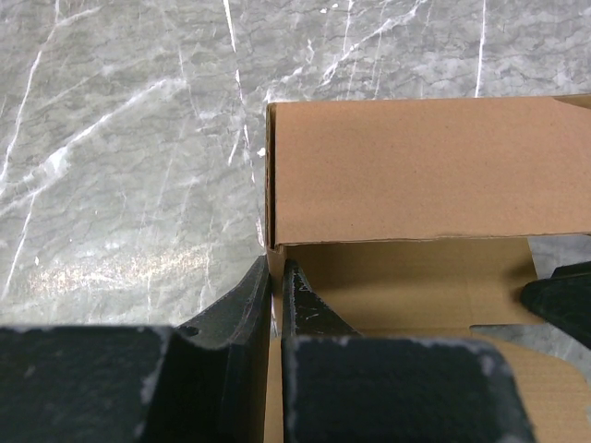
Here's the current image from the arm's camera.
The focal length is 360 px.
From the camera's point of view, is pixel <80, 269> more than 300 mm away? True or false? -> False.
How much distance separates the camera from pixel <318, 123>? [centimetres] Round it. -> Around 14 cm.
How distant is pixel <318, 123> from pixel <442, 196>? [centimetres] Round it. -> Around 5 cm.
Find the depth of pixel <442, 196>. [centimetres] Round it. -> Around 12 cm.
